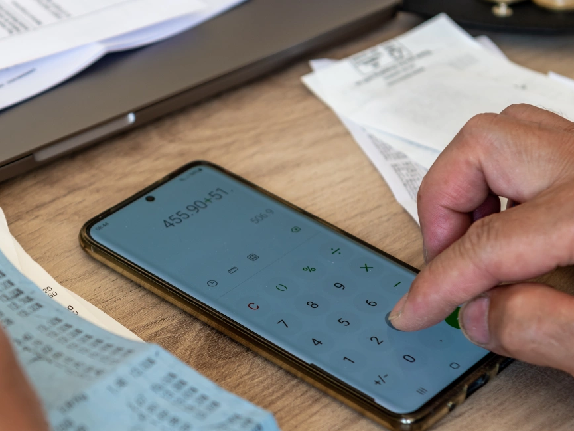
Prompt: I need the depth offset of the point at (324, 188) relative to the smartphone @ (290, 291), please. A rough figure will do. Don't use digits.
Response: seventy-two millimetres

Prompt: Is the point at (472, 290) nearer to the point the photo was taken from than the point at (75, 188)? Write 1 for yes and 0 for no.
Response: 1

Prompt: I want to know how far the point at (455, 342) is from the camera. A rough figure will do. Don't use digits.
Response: three hundred ninety-three millimetres

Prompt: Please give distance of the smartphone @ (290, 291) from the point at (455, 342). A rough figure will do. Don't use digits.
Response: fifty-eight millimetres

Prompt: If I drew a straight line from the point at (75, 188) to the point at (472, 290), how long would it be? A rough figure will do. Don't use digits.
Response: one hundred seventy-seven millimetres

